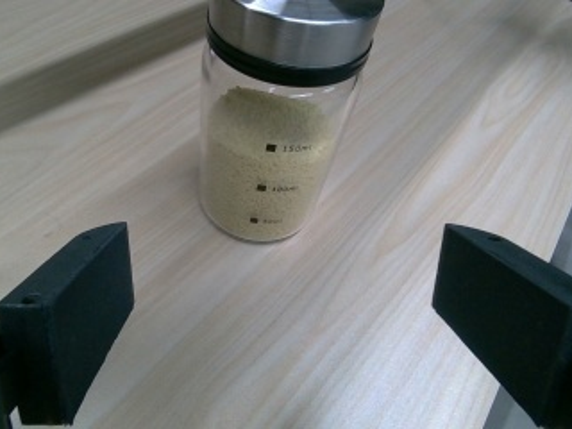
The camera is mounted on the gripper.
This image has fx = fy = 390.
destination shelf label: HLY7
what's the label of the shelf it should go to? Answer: the shelf label is HLY7.
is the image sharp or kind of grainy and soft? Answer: a bit soft and grainy
How far does the camera sit from the spot at 311,270? Use inches. Format: JSON Answer: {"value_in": 9.4}
30 inches — is the spot at 562,193 closer than that to the camera? Format: JSON Answer: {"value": true}
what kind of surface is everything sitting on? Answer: a light wood-grain surface
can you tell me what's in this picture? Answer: a clear jar with a silver lid, partly filled with pale yellow granules, stands on a light wood-grain surface between two dark gripper fingers.
